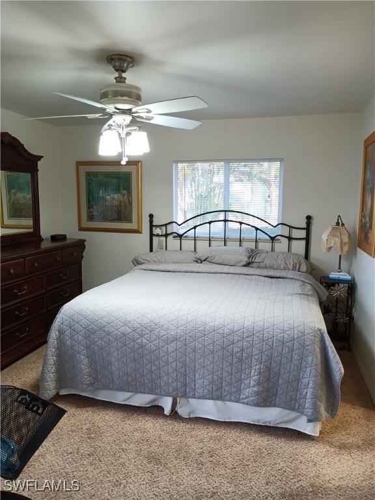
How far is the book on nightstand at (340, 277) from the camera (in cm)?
370.2
